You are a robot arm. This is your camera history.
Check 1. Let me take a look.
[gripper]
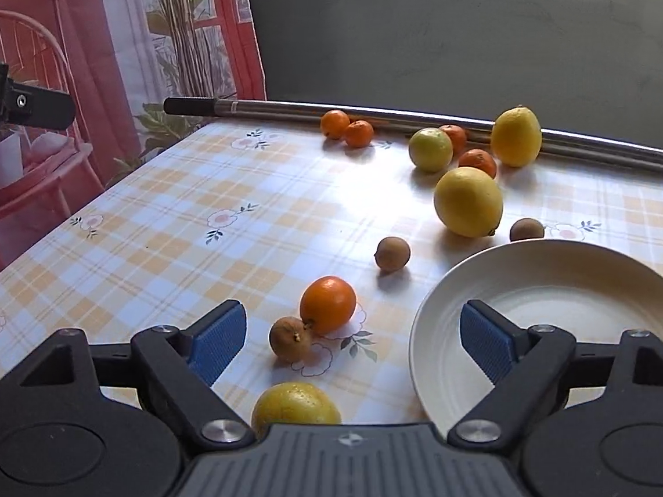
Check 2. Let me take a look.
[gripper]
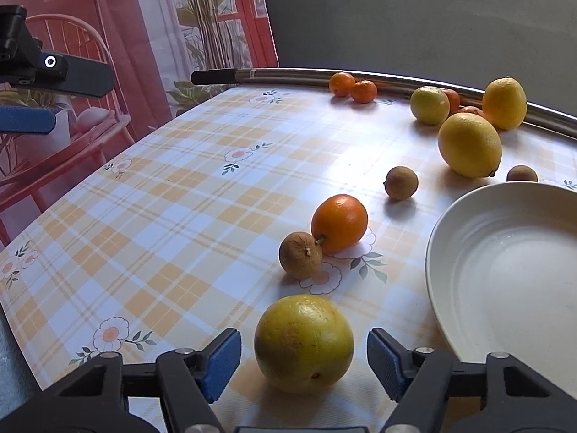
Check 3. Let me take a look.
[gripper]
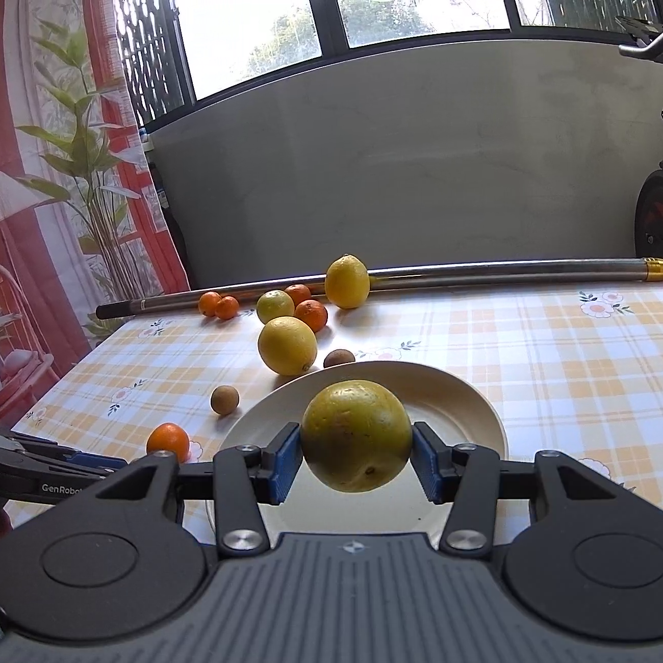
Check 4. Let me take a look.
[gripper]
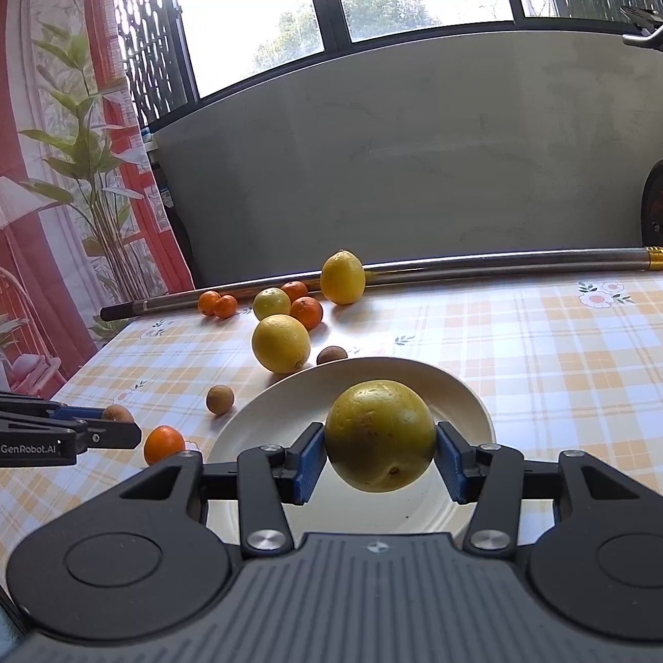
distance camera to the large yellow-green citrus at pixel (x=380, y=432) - 117 mm
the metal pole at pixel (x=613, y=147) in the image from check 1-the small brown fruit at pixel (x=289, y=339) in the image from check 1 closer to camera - The small brown fruit
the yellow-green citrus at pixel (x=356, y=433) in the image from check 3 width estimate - 37 mm
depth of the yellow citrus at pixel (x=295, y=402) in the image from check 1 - 193 mm
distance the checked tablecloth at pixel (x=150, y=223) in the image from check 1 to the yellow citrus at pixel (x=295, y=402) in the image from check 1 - 298 mm
